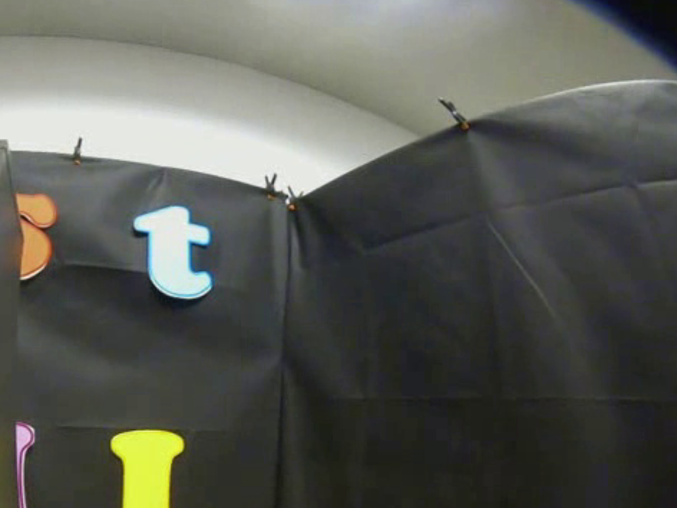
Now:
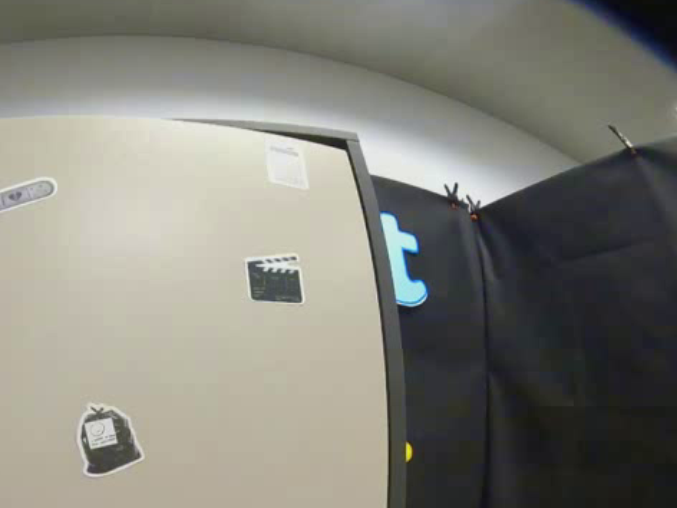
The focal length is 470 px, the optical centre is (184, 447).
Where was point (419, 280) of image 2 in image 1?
[204, 272]
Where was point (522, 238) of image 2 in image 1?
[330, 226]
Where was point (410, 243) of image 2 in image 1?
[201, 235]
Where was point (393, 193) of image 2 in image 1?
[197, 186]
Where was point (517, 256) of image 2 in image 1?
[324, 244]
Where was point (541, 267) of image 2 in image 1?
[346, 255]
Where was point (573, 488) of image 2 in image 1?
[364, 486]
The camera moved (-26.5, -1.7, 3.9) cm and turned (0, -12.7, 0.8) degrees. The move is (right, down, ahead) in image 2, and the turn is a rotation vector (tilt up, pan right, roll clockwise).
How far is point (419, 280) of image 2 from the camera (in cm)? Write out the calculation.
Same point in image 1: (204, 272)
Lens distortion: too large to triangulate
Depth ≈ 87.8 cm
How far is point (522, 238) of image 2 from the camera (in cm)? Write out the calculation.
Same point in image 1: (330, 226)
Lens distortion: too large to triangulate
Depth ≈ 76.0 cm
